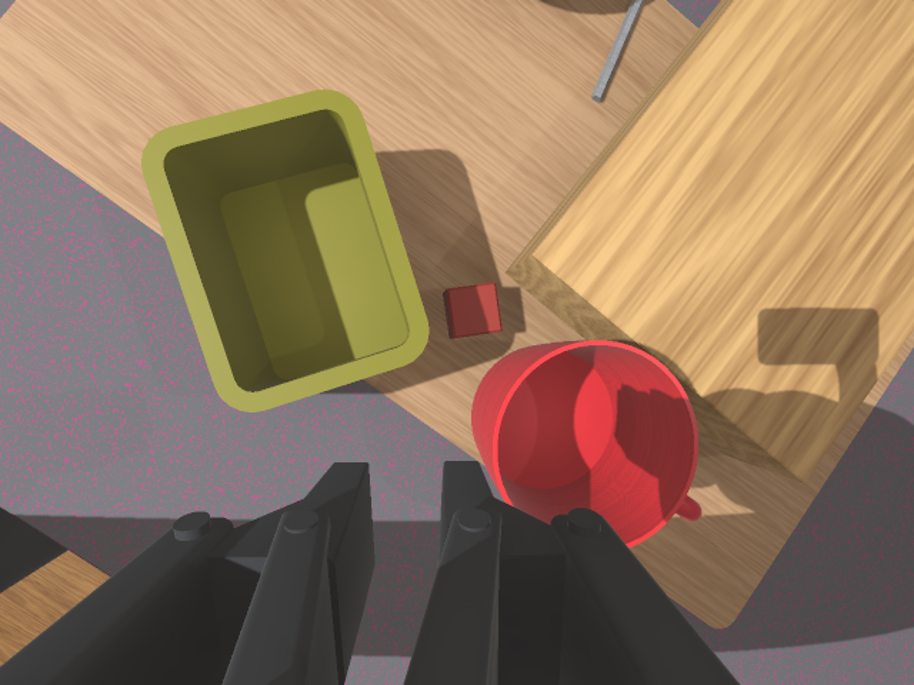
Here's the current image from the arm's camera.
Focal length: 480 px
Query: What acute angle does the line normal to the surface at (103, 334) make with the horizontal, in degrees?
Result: 90°
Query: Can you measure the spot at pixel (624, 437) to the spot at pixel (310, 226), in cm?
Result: 20.8 cm
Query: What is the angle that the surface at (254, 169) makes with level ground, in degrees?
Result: 90°
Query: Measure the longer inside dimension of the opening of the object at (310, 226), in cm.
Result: 10.4 cm
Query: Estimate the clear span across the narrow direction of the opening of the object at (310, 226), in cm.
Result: 7.5 cm
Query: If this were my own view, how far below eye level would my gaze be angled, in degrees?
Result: 83°
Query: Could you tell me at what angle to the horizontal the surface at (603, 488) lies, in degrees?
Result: 87°
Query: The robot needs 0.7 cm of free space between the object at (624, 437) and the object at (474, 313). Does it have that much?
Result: Yes
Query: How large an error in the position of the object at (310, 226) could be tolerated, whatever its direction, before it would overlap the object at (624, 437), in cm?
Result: 3.9 cm
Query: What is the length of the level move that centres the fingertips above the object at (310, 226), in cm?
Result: 8.5 cm
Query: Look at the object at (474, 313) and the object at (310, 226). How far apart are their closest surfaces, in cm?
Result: 1.5 cm
